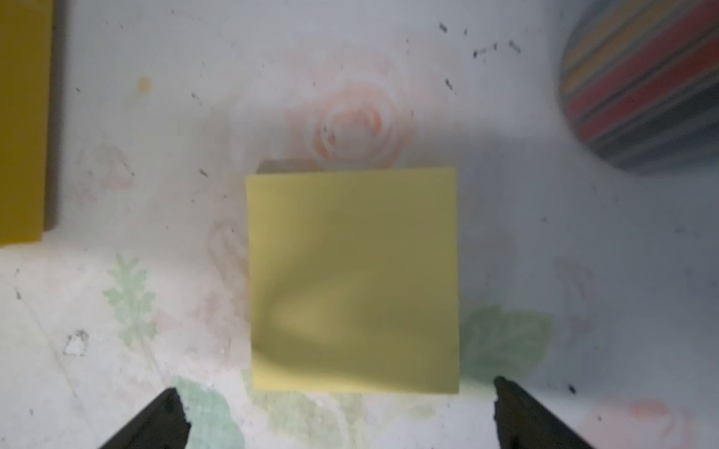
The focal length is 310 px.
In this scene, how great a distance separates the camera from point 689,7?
0.078m

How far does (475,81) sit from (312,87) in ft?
0.202

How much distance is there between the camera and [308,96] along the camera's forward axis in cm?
12.2

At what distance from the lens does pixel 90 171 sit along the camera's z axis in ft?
0.403

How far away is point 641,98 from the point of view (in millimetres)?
95

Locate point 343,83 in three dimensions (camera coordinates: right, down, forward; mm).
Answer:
(-7, -51, 122)

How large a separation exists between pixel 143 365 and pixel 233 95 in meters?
0.111

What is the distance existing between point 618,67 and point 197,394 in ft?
0.589

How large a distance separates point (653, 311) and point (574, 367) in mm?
33

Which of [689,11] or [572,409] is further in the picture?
[572,409]

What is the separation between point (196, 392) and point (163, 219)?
0.068 metres

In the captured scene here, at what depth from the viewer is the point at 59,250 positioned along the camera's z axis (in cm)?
12.3

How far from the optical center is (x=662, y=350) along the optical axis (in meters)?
0.124

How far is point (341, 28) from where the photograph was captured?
0.121m

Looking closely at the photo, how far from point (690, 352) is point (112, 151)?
0.232 metres

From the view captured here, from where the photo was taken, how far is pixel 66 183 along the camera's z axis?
12.3 centimetres

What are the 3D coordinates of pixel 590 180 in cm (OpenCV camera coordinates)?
(8.3, -1.5, 12.2)

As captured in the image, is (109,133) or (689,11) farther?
(109,133)

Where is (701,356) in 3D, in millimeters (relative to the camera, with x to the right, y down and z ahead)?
(120, 43, 124)

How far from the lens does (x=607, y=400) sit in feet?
0.409
